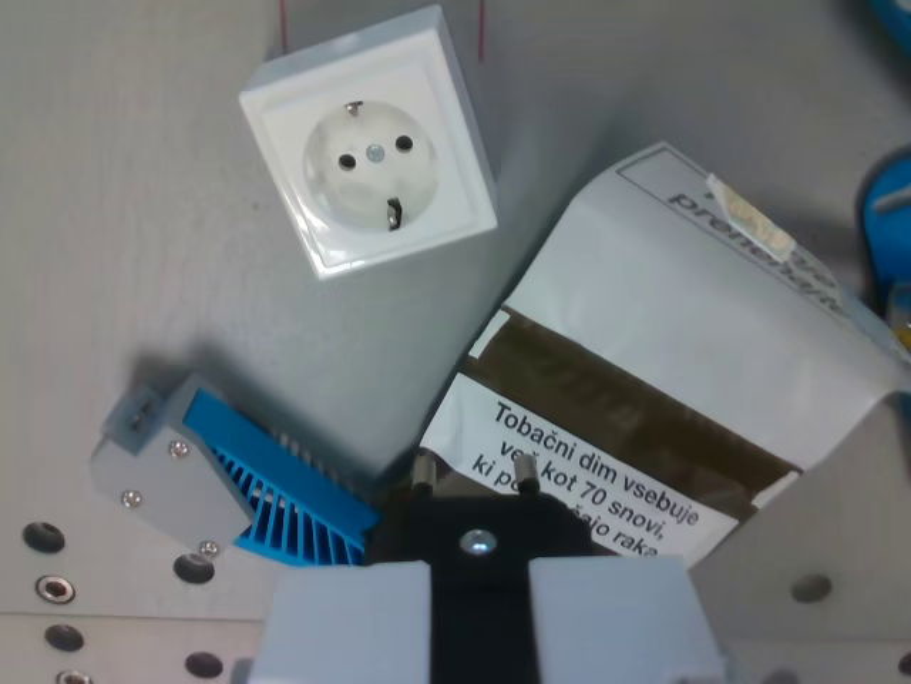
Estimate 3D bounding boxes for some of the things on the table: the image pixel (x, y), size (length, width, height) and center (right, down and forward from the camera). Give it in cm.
- white power socket: [369, 140], [6.2, 6.1, 5.2], [-2.4, -6.5, 27.7] cm
- blue plastic tool: [302, 517], [8.9, 3.4, 3.5], [-7.5, 5.7, 34.7] cm

